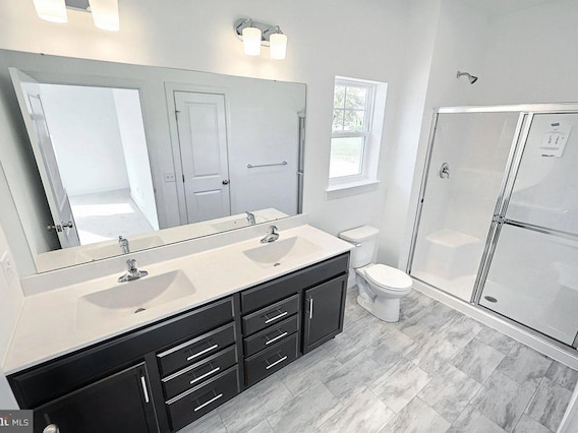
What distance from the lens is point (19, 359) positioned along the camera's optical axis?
37.1 inches

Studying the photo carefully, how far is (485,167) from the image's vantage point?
9.37 ft

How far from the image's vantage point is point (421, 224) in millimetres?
2858

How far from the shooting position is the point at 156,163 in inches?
61.8

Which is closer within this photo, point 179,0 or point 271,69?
point 179,0

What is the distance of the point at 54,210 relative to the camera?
1.36 m

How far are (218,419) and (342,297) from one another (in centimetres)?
107

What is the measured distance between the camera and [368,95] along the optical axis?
8.46 ft

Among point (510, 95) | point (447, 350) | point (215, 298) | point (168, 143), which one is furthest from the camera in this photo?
point (510, 95)

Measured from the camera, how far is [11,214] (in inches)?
46.9

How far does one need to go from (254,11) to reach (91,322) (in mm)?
1832

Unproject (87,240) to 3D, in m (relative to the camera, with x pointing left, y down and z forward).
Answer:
(1.08, 0.13, 1.46)

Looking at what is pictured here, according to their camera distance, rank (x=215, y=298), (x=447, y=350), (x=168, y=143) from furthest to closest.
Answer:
(x=447, y=350)
(x=168, y=143)
(x=215, y=298)

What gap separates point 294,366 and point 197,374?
0.77 metres

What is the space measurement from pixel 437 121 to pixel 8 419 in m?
3.15

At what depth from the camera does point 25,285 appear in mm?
1280

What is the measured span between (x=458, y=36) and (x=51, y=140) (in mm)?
3046

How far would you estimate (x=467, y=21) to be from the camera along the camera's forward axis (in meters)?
2.39

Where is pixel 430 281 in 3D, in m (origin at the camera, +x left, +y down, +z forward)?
(-1.48, 0.67, 2.86)

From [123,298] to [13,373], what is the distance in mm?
513

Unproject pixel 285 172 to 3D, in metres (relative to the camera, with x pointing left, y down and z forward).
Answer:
(0.03, -0.34, 2.08)

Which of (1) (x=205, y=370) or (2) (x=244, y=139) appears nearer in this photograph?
(1) (x=205, y=370)

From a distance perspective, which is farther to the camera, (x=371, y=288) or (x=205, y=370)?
(x=371, y=288)
